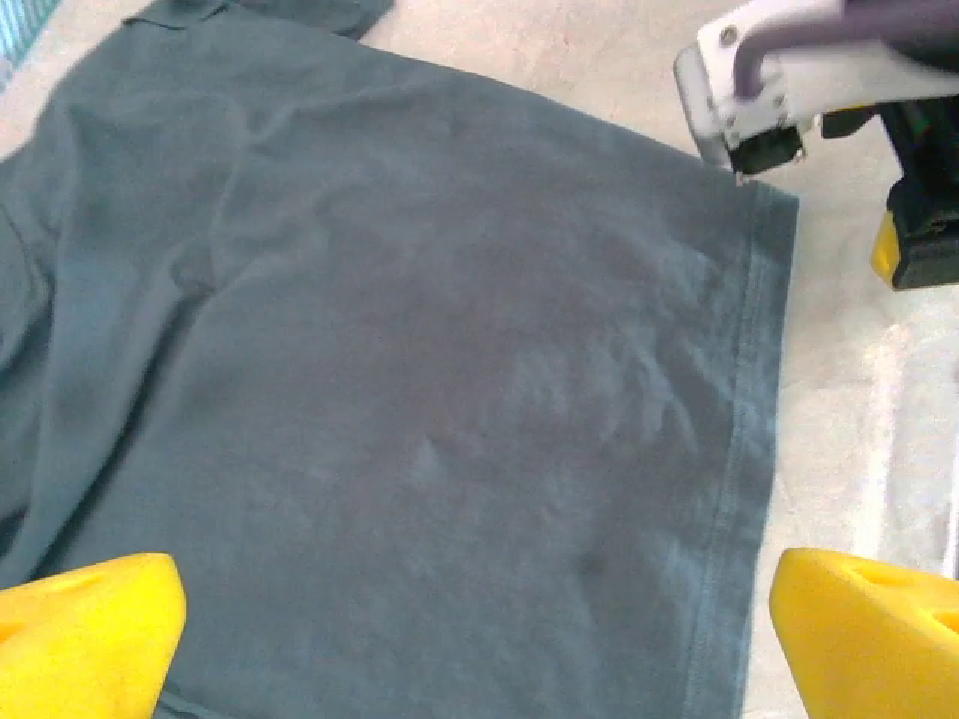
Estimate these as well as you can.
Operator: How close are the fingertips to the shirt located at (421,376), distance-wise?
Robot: 24 cm.
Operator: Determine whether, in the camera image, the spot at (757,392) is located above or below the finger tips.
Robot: Above.
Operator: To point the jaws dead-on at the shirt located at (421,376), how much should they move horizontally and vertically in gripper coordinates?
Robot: 3 cm left / 8 cm down.
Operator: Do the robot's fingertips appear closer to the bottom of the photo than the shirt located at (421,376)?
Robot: Yes.
